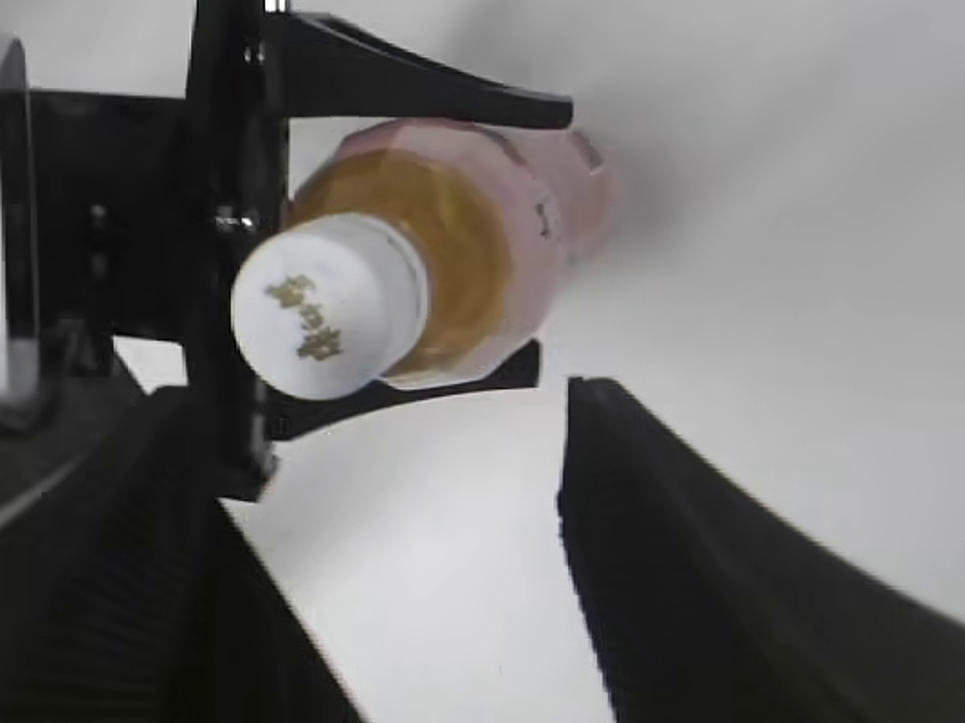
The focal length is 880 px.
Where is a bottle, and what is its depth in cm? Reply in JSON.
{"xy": [478, 246], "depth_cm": 16.8}
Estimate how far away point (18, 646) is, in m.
0.07
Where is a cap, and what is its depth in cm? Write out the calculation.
Location: (330, 307)
Opposite edges: (241, 351), (423, 260)
Size in the image = sqrt((423 - 241)^2 + (351 - 260)^2) = 203 px
Physical size ≈ 3.4 cm
Depth = focal length * physical size / size in the image = 880 * 3.4 / 203 = 14.7 cm
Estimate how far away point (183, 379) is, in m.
0.40
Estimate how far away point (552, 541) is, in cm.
34.1
